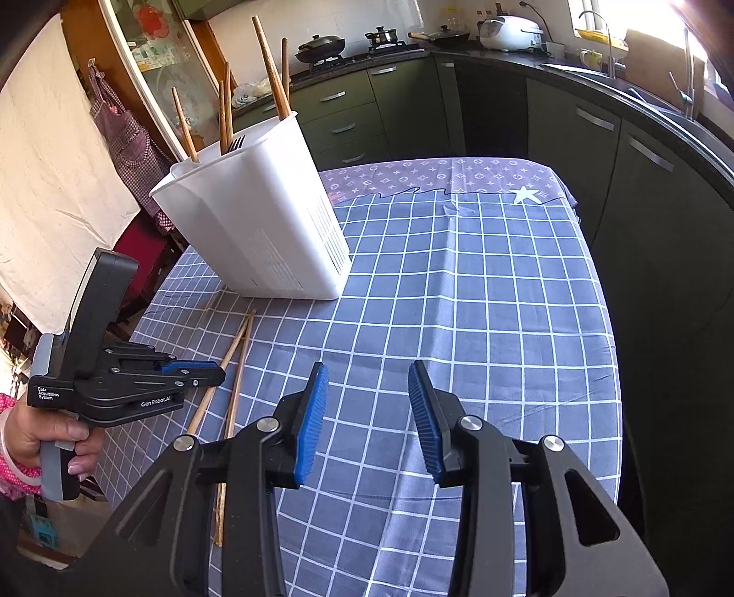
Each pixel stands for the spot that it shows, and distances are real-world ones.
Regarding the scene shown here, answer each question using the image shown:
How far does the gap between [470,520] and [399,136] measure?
73.32 inches

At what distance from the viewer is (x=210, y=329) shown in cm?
28.6

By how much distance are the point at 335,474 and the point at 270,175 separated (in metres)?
0.20

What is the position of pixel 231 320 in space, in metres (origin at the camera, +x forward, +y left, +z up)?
(0.285, 0.145, -0.019)

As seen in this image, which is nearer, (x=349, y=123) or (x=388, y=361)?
(x=388, y=361)

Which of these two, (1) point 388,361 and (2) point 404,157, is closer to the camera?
(1) point 388,361

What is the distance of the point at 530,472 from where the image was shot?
0.06 meters

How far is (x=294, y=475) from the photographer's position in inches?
2.49

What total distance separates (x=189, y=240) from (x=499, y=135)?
47.21 inches

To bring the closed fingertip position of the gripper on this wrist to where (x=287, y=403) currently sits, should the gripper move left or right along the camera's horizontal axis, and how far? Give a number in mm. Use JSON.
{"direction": "left", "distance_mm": 28}

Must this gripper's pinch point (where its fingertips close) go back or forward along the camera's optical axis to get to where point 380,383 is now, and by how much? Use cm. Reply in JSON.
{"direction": "forward", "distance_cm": 7.1}

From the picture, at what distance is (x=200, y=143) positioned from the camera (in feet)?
3.54

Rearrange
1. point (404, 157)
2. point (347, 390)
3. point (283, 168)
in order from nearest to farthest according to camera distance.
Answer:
point (283, 168) → point (347, 390) → point (404, 157)

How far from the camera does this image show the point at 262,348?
24.9 cm

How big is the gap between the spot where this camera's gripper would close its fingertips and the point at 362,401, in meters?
0.07

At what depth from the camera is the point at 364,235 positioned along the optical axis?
30.5 cm

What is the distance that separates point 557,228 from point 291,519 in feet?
1.16

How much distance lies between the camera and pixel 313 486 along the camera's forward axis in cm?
16.5

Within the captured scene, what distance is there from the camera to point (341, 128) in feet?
4.79

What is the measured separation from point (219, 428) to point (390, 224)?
0.890 ft

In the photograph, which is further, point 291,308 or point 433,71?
point 433,71

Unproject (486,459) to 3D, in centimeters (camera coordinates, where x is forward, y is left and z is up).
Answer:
(6.0, -3.2, -4.1)

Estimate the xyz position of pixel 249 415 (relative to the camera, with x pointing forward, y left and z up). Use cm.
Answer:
(21.1, 9.6, -9.4)

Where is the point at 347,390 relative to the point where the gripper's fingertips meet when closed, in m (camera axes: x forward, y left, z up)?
(0.074, 0.014, -0.029)

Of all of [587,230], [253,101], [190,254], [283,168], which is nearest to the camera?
[283,168]

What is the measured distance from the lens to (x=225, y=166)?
0.480 ft

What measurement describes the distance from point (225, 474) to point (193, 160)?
266 millimetres
